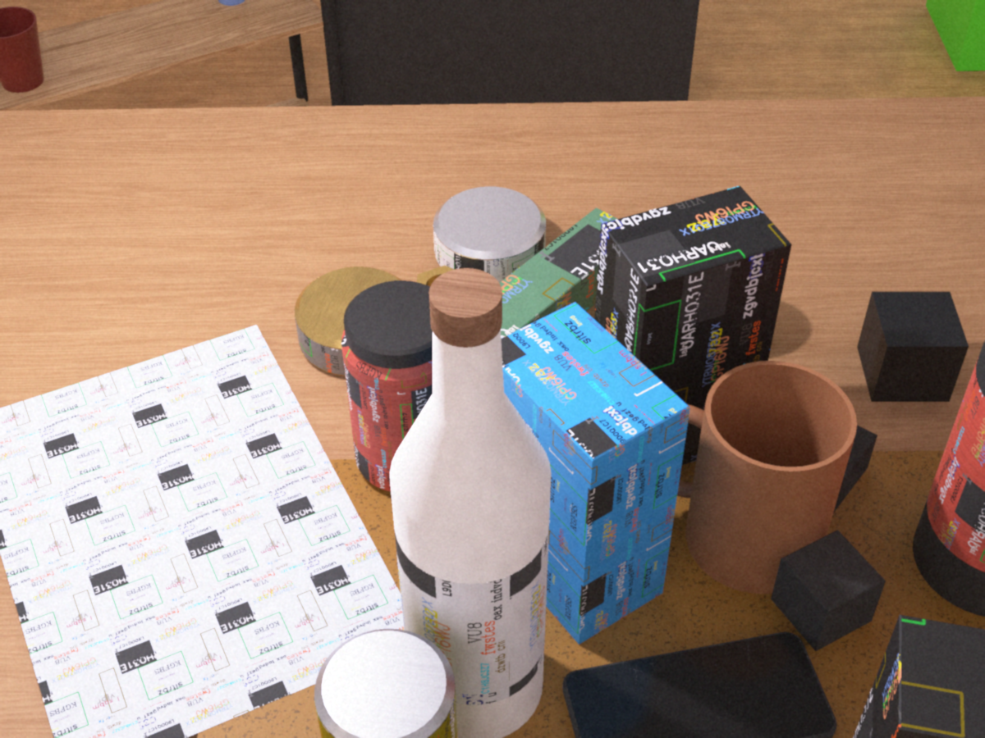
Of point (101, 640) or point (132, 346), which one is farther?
point (132, 346)

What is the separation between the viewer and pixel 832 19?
8.513 feet

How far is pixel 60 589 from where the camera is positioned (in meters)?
0.808

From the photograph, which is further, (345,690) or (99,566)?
(99,566)

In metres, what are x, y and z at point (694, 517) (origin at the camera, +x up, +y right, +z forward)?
(-0.089, 0.122, 0.802)

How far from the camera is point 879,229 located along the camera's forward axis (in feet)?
3.431

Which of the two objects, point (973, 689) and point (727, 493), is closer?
point (973, 689)

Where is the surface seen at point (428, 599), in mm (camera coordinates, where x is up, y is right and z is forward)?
(-112, -31, 649)

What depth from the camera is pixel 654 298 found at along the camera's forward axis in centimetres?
74.9

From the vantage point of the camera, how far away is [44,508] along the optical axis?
2.794ft

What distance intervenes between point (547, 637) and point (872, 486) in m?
0.241

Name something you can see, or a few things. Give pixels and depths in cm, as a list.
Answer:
- box (693,290): 75.7 cm
- jar (387,371): 77.7 cm

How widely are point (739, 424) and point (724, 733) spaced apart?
187 mm

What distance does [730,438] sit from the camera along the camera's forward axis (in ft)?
2.686

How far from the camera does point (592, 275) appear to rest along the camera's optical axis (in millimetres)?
959

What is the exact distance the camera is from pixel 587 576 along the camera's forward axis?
0.732m

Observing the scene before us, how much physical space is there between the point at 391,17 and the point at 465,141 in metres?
1.077

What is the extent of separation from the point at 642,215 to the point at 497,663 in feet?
0.900
